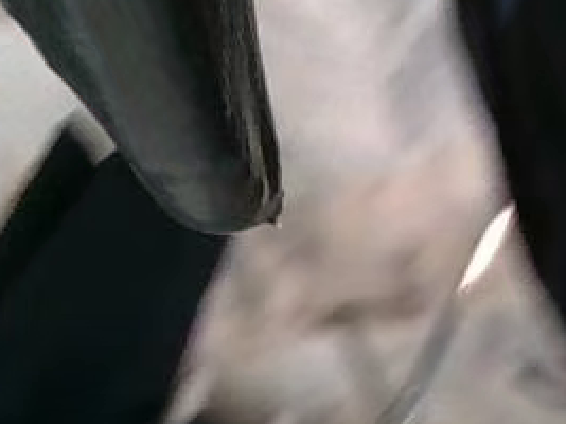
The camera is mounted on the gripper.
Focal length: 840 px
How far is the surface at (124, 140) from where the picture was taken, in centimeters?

7.6 cm.

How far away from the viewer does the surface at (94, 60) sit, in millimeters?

Roughly 67 mm.

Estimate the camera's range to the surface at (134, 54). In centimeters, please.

I'd estimate 6.7 cm.

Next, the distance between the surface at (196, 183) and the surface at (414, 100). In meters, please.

Roughly 0.954 m.

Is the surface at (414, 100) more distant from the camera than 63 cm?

Yes.

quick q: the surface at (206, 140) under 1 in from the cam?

No.

